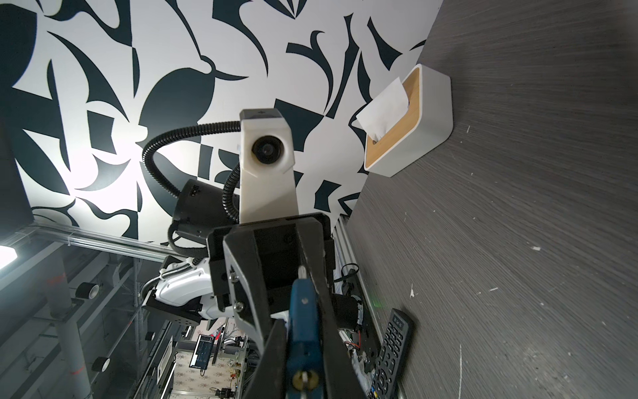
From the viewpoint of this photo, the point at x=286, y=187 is 18 centimetres away.
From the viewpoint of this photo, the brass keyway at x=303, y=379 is 7 centimetres away.
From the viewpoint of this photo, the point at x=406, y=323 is 33 centimetres away.
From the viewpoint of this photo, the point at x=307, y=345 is 8 centimetres away.
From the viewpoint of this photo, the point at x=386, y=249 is 45 centimetres away.
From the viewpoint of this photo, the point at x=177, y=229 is 23 centimetres away.
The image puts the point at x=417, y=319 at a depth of 33 centimetres.
